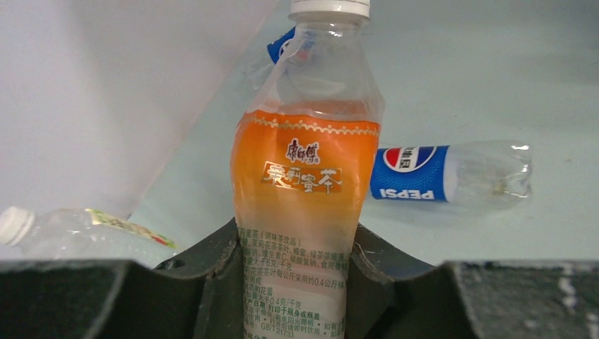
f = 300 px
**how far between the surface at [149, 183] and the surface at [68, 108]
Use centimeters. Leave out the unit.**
20.9

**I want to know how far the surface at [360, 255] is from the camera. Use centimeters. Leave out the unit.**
8.1

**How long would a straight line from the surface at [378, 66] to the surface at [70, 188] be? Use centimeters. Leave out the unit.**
59.9

